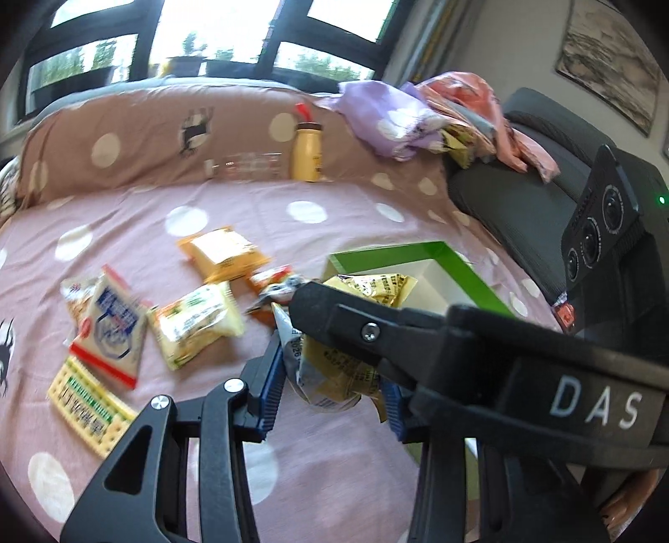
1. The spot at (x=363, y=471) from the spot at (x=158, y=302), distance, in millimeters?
around 253 mm
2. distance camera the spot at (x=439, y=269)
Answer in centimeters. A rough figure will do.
around 36 cm
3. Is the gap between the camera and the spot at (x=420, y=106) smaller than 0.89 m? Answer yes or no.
yes
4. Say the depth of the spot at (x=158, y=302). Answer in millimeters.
around 221 mm
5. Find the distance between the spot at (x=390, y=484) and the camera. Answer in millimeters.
around 155 mm
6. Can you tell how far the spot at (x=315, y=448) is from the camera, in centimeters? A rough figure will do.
around 17 cm
